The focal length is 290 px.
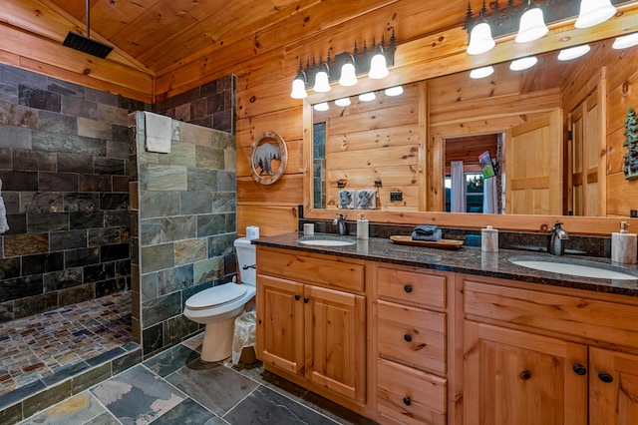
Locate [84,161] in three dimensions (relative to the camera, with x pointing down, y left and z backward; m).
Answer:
(-0.50, 2.30, -2.83)

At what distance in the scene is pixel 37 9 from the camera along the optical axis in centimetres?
252

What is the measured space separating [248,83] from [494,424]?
2859 mm

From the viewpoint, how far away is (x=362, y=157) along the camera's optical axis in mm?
2039

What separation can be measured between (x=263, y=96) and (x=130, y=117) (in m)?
1.05

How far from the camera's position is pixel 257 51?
256 cm

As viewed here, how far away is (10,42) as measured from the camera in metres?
2.41

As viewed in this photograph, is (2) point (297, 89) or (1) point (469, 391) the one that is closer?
(1) point (469, 391)

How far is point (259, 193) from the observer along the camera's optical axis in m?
2.62

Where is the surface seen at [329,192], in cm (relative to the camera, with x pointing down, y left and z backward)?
(-16, -8, -220)

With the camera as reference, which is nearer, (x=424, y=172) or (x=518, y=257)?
(x=518, y=257)

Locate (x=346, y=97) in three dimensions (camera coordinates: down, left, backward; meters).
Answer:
(-0.83, -0.20, -2.08)

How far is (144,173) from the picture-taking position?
2.04 m

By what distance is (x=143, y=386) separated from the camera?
5.83 feet

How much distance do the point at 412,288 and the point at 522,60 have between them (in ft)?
4.40

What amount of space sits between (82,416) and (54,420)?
12 cm

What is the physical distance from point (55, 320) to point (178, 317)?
1154 millimetres

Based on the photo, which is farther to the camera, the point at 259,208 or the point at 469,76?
the point at 259,208

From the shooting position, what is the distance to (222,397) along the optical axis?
167 centimetres

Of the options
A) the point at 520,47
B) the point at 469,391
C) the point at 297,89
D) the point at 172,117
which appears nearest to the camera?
the point at 469,391

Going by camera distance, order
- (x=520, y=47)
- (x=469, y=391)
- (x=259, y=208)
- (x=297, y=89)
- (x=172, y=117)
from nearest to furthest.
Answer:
(x=469, y=391), (x=520, y=47), (x=297, y=89), (x=259, y=208), (x=172, y=117)

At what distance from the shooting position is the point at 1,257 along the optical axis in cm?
240

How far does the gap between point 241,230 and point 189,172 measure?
721 millimetres
